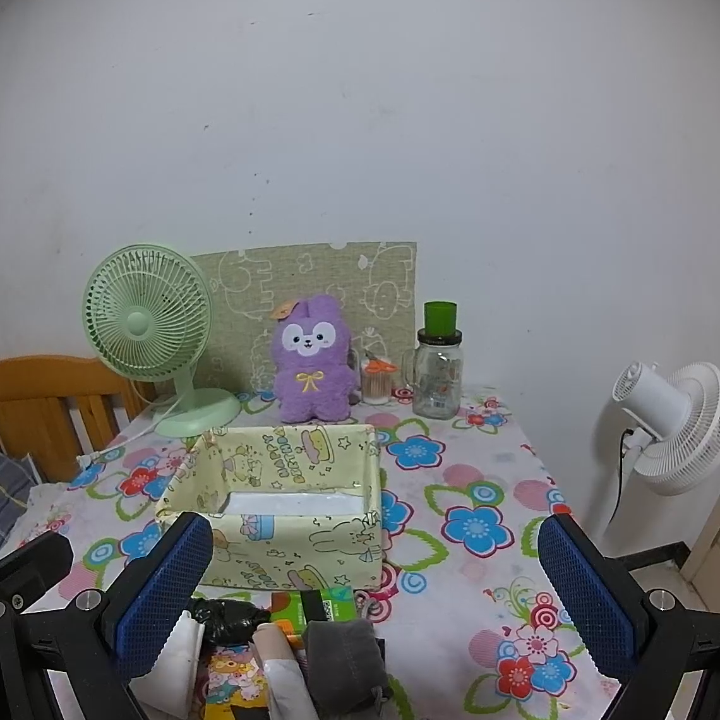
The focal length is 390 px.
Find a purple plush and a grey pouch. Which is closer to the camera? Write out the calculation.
Purple plush: pixel (310, 356), depth ≈ 62.4 cm
Grey pouch: pixel (345, 664), depth ≈ 22.4 cm
Comparison: 22.4 < 62.4
Closer: grey pouch
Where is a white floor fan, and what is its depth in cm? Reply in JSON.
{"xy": [676, 427], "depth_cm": 58.4}
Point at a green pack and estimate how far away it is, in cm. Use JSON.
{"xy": [316, 604], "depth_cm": 29.3}
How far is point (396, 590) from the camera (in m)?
0.333
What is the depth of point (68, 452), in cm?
79.7
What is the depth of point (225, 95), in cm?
51.4
